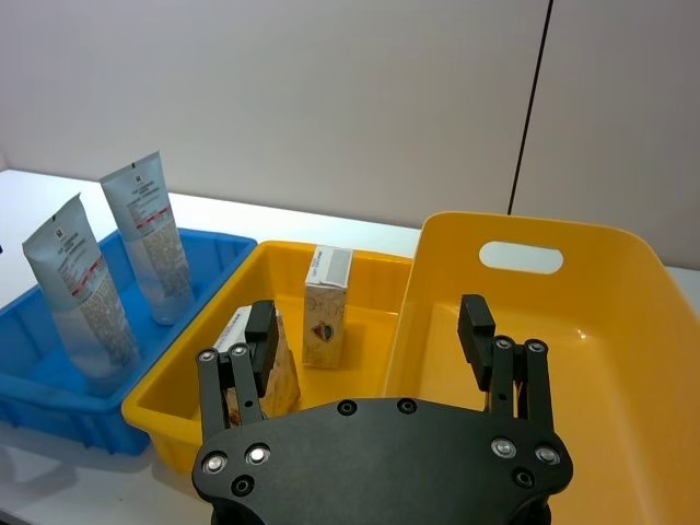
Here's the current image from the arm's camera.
Where along the depth axis is the yellow tray seen at (240, 291), counting from the camera? In cm, please. Roughly is fine.
Around 42 centimetres.
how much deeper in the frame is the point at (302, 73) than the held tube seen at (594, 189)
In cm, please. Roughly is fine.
No held tube visible.
Compute the norm of the vector from the point at (601, 399) to the point at (138, 174). In cm, please. Roughly is fine.
Around 46 centimetres.
If I'm looking through this camera, how far away is the point at (162, 150)? In cm, please. Roughly is fine.
Around 69 centimetres.
